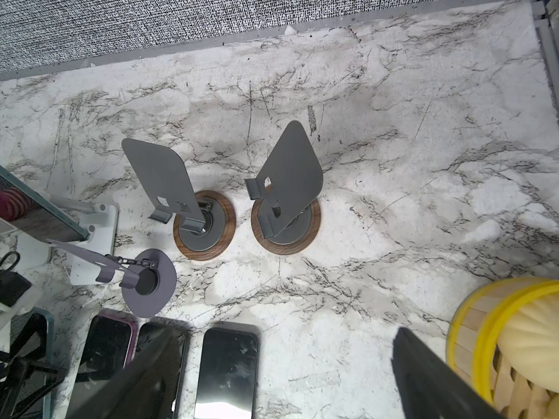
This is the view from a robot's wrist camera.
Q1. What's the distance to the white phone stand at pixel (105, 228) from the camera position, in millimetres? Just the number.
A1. 388

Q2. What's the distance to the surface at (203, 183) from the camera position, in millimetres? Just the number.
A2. 378

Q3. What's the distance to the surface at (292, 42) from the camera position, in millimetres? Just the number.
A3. 400

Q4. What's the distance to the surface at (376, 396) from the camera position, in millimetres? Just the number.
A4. 268

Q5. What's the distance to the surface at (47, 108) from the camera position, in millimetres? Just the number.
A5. 499

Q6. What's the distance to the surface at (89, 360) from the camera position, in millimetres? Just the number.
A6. 344

